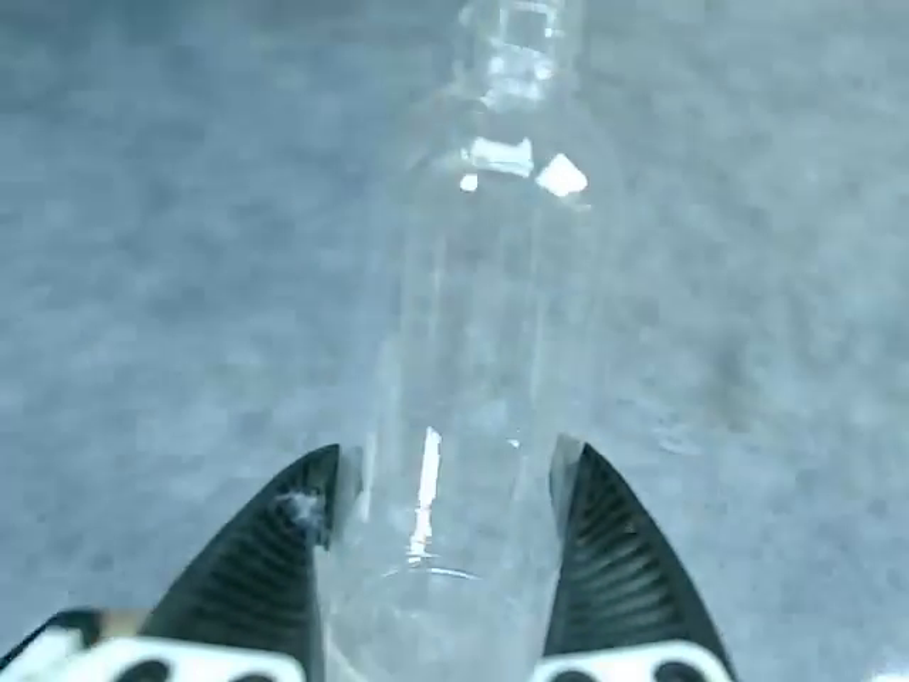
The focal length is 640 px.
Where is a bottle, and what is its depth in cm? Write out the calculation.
Location: (503, 398)
Edges: (392, 331), (589, 360)
Apparent span = √((589 − 392)² + (360 − 331)²) = 199 px
Actual span ≈ 6.3 cm
Distance from the camera = focal length × actual span ÷ apparent span = 640 × 6.3 ÷ 199 = 20.3 cm
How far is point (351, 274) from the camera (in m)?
0.188
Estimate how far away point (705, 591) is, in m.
0.229
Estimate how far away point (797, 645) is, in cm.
24.0
